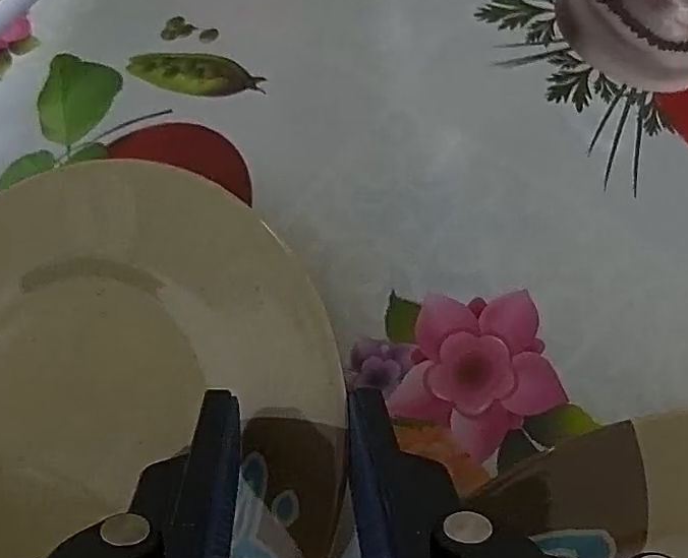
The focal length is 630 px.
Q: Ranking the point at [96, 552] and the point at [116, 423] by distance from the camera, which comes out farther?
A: The point at [116, 423]
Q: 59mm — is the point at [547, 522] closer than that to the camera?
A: Nope
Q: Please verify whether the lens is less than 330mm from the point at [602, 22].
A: Yep
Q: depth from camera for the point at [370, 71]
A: Approximately 184mm
